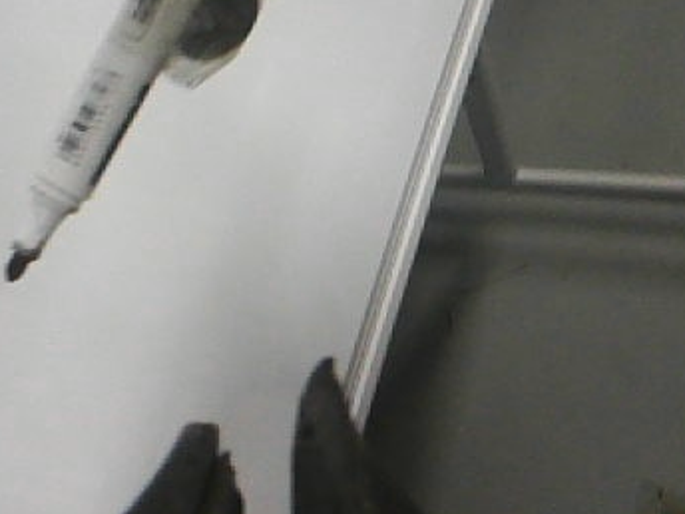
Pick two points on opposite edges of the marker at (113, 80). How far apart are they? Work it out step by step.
Real size ≈ 1.3 cm
Opposite edges: (90, 68), (142, 96)
Apparent size = √((142 - 90)² + (96 - 68)²) = 59 px
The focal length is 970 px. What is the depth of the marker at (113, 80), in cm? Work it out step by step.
Distance = focal length · real size / apparent size = 970 · 1.3 / 59 = 21.4 cm
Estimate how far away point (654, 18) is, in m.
1.41
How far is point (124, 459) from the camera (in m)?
0.38
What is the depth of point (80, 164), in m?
0.23
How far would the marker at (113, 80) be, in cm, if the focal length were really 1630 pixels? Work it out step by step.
Distance = focal length · real size / apparent size = 1630 · 1.3 / 59 = 35.9 cm
